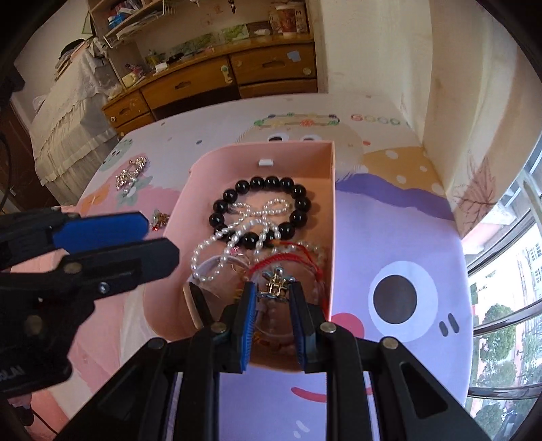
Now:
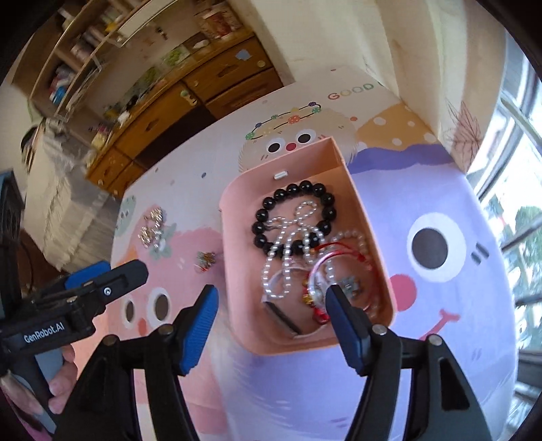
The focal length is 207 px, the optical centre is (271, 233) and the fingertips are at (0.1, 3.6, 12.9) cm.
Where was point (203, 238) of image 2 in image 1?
[168, 199]
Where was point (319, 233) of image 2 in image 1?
[277, 233]
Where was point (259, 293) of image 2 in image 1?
[189, 271]
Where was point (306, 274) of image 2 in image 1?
[247, 270]
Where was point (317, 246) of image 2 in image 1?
[270, 247]
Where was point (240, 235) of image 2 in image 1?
[198, 205]
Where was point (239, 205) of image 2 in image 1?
[211, 176]
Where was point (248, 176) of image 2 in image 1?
[233, 151]
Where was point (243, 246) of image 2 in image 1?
[195, 218]
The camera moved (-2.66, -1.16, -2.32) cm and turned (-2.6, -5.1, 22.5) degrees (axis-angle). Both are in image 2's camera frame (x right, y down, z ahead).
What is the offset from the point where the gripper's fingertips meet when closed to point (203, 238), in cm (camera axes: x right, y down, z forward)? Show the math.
In image 1: (168, 199)
Lens distortion: too large to triangulate
Depth: about 27.3 cm
Right of the camera: about -9.4 cm
Down from the camera: about 0.7 cm
From the fingertips = (right, down, depth) - fingertips = (-9.4, 0.7, 27.3) - (0.1, 3.6, 12.9) = (-9.5, -2.9, 14.4) cm
Between the fingers? no
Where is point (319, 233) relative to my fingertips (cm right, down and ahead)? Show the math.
In image 1: (277, 233)
Lens distortion: small
Corrected for the turn = (277, 233) rotated by (2.6, 5.1, -22.5) degrees = (293, 218)
Disparity in x = 293 - 319 = -26 px
Pixels from centre = 293 - 271 = 22 px
Depth = (focal length * move right - pixels from centre * move ahead) / disparity = (207 * (-2.66) - 22 * (-2.32)) / (-26) = (-550.62 - (-51.04)) / (-26) = -499.58 / (-26) = 19.2 cm
Right of the camera = (x - centre x) * depth / focal length = (319 - 271) * 19.2 / 207 = 4.5 cm
Down from the camera = (y - centre y) * depth / focal length = (233 - 233) * 19.2 / 207 = 0.0 cm
From the fingertips = (right, down, depth) - fingertips = (4.5, 0.0, 19.2) - (0.1, 3.6, 12.9) = (4.4, -3.6, 6.3) cm
Between the fingers? no
